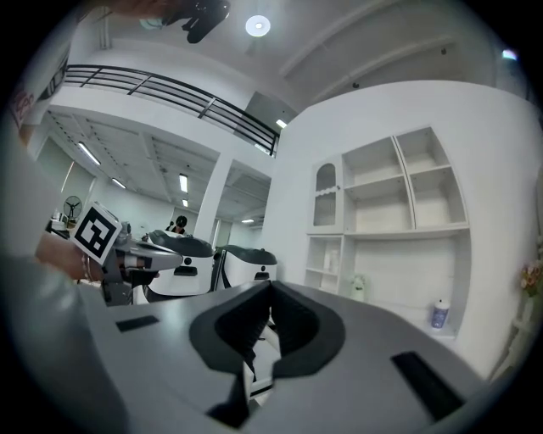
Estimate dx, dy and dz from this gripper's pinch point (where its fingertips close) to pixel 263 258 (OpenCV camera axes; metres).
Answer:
(-0.083, 0.335, 1.069)

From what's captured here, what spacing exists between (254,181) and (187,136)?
173.7 cm

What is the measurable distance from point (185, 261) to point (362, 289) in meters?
1.14

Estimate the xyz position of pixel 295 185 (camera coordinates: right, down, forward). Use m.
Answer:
(0.304, -0.430, 1.664)

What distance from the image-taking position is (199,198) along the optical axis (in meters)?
4.37

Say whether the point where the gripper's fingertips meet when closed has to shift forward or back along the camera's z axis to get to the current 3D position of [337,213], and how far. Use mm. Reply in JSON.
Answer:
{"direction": "forward", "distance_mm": 691}

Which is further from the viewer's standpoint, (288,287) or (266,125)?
(266,125)

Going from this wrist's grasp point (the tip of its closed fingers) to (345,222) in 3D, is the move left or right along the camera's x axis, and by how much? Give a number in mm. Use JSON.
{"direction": "right", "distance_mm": 479}

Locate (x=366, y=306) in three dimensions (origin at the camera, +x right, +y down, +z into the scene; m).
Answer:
(0.056, 0.054, 0.057)

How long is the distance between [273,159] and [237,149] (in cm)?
78.0

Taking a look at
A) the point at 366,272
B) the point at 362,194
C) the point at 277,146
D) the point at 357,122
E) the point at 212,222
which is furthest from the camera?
the point at 277,146

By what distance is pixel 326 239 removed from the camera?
94.8cm

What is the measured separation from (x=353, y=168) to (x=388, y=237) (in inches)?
26.07

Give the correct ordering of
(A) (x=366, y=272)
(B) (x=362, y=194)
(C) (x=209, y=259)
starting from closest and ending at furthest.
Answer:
1. (A) (x=366, y=272)
2. (B) (x=362, y=194)
3. (C) (x=209, y=259)

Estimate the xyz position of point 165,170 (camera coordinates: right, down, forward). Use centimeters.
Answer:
(-295.2, -127.5, 276.7)

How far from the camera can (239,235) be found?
251.58 inches

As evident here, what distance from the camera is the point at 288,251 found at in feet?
4.75

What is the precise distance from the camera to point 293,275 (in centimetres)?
128.4

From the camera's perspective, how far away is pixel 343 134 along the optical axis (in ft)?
3.85

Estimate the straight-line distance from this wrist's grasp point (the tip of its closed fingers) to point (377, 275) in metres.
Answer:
0.96

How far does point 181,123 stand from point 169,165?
165.6 centimetres

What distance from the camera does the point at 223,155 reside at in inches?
70.56

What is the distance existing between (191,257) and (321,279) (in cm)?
104.9

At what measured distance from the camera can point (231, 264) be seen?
109.0 centimetres

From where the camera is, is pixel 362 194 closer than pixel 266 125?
Yes

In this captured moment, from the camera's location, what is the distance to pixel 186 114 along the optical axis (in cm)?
145.9

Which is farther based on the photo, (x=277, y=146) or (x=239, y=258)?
(x=277, y=146)
